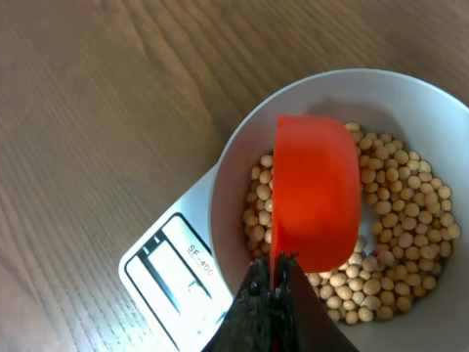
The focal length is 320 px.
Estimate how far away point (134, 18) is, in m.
0.268
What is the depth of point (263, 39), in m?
0.242
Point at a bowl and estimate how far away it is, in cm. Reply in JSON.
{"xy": [401, 107], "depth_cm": 14.7}
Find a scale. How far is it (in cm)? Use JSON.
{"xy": [171, 278], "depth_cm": 19.7}
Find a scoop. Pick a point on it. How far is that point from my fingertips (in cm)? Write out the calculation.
Where the fingertips would meet: pixel (263, 290), depth ≈ 9.5 cm
Scoop: pixel (317, 194), depth ≈ 10.3 cm
Forward = object depth - fingertip depth = 10.3 - 9.5 = 0.8 cm
Right of the fingertips ≈ 1.7 cm
Down from the fingertips ≈ -2.8 cm
Distance = sqrt(forward^2 + right^2 + down^2) = sqrt(0.8^2 + 1.7^2 + (-2.8)^2) = 3.4 cm
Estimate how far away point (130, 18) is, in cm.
26.9
